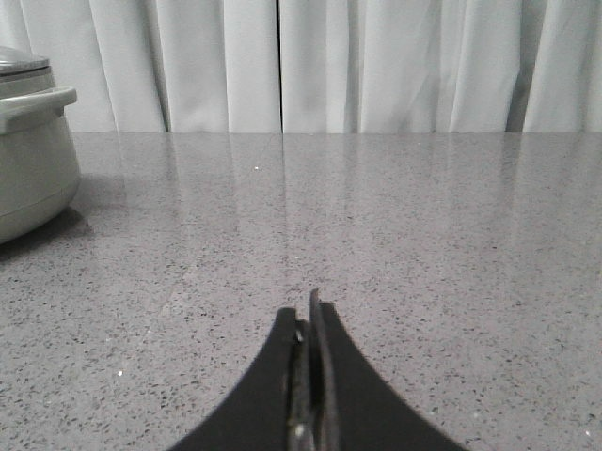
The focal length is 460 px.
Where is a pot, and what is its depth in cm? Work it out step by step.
Location: (39, 160)
Edge pixels: (39, 56), (39, 225)
Size in pixels = 225 - 56 = 169 px
Physical size ~ 14.2 cm
Distance from the camera = focal length * physical size / size in pixels = 460 * 14.2 / 169 = 38.7 cm
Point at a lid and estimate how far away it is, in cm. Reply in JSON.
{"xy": [15, 61], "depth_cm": 36.9}
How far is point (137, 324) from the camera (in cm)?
28.8
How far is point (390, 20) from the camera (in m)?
0.68
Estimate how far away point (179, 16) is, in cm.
70.6
